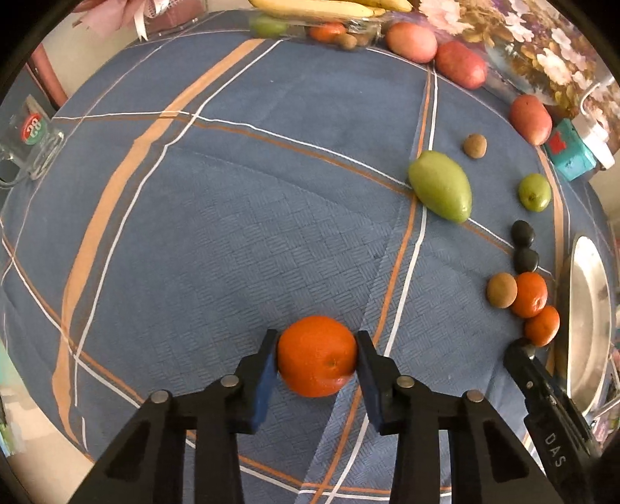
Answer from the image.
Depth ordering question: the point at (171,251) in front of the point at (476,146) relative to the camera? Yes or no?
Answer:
yes
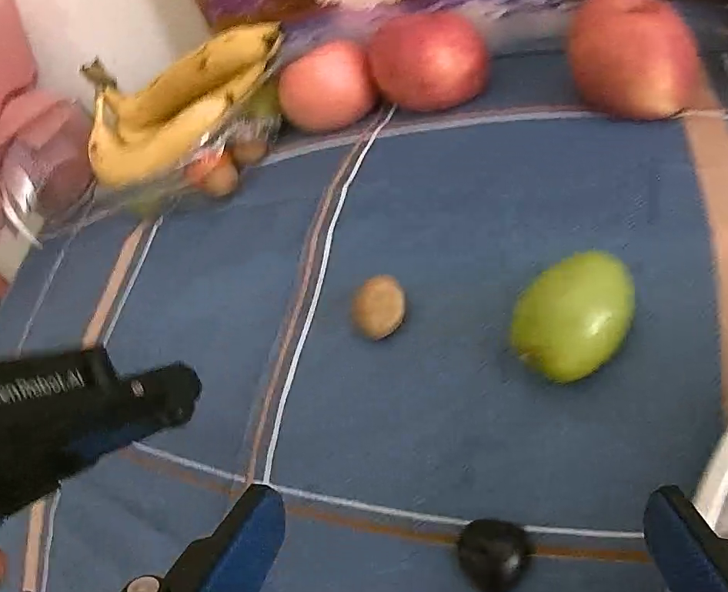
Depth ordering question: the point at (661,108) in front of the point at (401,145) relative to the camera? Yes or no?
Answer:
yes
